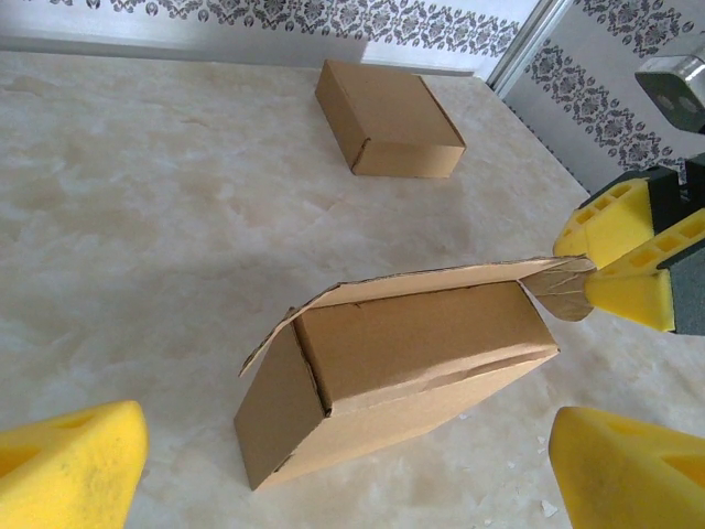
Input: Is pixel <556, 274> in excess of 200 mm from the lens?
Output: Yes.
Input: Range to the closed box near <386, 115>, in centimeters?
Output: 52.6 cm.
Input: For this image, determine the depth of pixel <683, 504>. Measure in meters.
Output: 0.059 m.
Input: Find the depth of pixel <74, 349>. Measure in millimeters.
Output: 295 mm.
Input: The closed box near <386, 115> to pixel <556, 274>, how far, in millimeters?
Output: 346 mm.
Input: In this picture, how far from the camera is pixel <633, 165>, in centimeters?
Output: 72.6 cm.
